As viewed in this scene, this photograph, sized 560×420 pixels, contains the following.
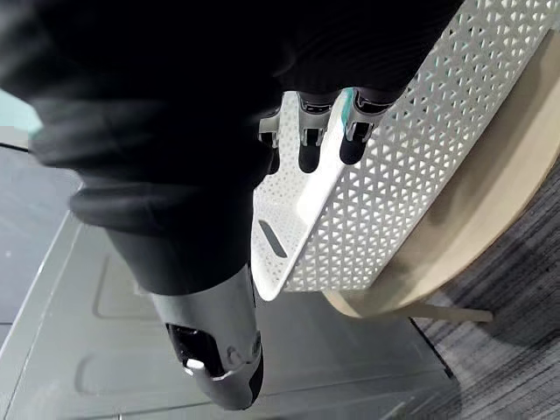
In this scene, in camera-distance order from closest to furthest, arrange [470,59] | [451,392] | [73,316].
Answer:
1. [470,59]
2. [73,316]
3. [451,392]

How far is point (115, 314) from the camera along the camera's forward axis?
37.7cm

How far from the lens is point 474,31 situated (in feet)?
0.605

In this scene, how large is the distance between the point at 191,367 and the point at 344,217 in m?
0.192

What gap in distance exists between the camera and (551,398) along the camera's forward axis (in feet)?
1.502

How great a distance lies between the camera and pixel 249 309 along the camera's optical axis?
0.066 metres

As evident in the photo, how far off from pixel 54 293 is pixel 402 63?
1.549 ft

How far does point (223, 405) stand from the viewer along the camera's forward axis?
2.91 inches

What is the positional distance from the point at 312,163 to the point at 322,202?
0.052 meters

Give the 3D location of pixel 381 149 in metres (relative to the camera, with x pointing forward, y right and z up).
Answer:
(0.210, 0.086, 0.057)

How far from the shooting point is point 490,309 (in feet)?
1.853

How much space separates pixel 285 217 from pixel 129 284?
272 millimetres

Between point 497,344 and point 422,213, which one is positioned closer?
point 422,213

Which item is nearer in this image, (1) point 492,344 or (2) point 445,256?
(2) point 445,256

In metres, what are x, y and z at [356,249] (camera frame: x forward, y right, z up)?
(0.264, 0.084, -0.029)

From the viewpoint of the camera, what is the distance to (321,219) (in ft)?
0.738

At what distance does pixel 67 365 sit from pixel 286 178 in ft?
1.239

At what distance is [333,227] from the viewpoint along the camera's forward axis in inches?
9.26

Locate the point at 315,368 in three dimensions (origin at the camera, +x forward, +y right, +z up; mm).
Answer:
(437, 70, -244)

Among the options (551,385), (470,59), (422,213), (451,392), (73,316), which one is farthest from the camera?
(451,392)

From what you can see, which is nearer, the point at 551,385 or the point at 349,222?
the point at 349,222

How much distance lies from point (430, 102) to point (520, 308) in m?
0.557

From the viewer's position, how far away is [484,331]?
56.8 centimetres
